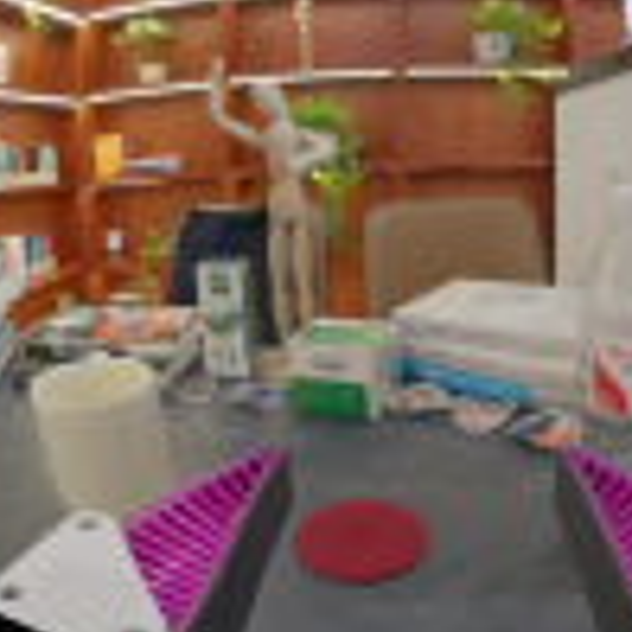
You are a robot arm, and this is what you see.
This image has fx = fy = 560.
Question: Which of the pale cup at (105, 430) and the grey table at (469, 622) is at the greater distance from the camera?
Answer: the pale cup

Question: Tell me whether the flat red disc at (367, 539) is closer to the camera than pixel (35, 213).
Answer: yes

Question: Tell me the distance between the grey table at (469, 622) and the flat red disc at (367, 539). Roughly is fine.
Answer: 0.1 metres

Question: Going by depth from the camera, is pixel (322, 488) the nearer one relative to pixel (373, 15)?
Answer: yes

